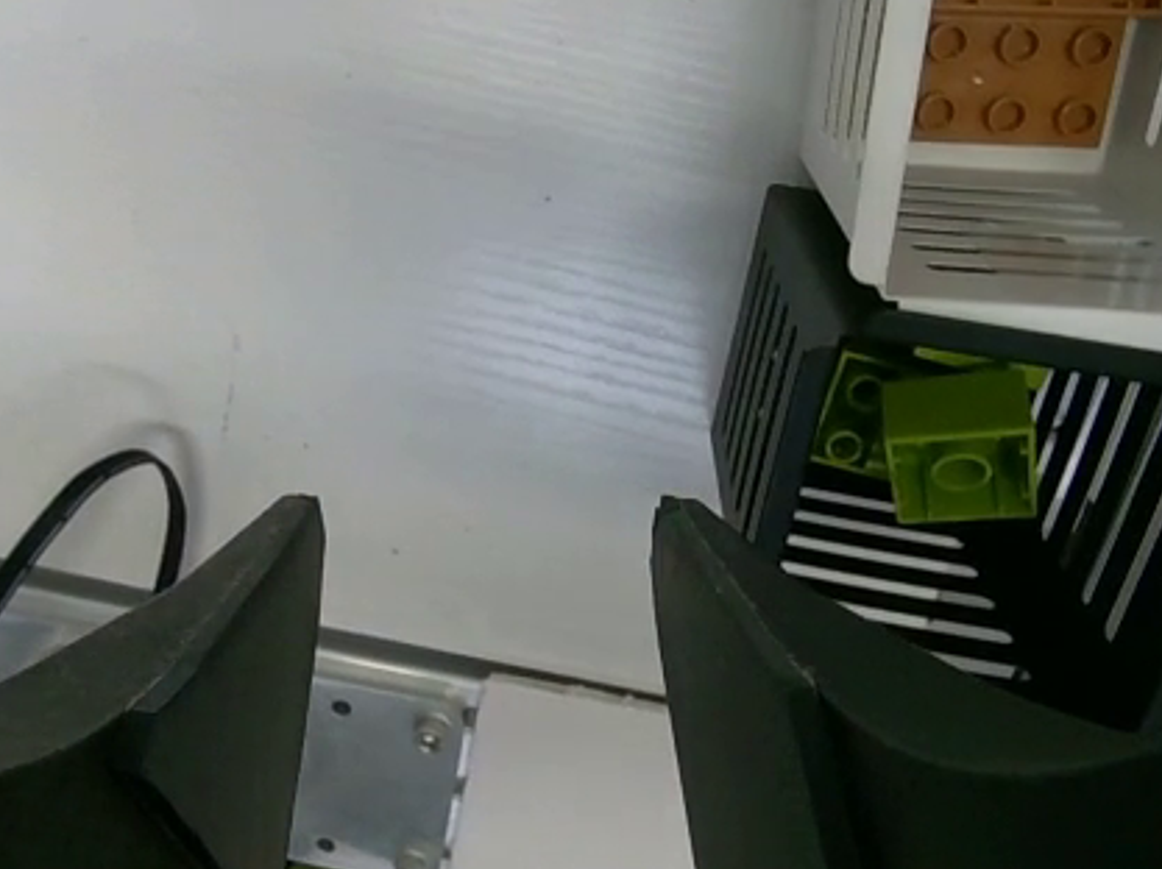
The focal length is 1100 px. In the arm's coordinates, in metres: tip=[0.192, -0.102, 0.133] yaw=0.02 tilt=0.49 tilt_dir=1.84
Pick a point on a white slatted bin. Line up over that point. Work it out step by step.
White slatted bin: pixel (1113, 257)
Where the gripper would land: (566, 234)
Offset right in the image ≈ 0.108 m
Offset up in the image ≈ 0.017 m (measured parallel to the ground, though from here the point appears below the landing spot)
Image right, in the arm's axes = (cos(yaw), sin(yaw)) = (cos(0.02), sin(0.02)) = (1.000, 0.020)
Image up, in the arm's axes = (-sin(yaw), cos(yaw)) = (-0.020, 1.000)
Move = offset right · image right + offset up · image up = 0.108 · (1.000, 0.020) + 0.017 · (-0.020, 1.000) = (0.108, 0.019) m
Target = tip + move = (0.192, -0.102) + (0.108, 0.019) = (0.300, -0.083) m
Distance to move = √(0.108² + 0.019²) = 0.110 m
Already lined up (within 0.02 m)? 0.110 ≥ 0.02, so no
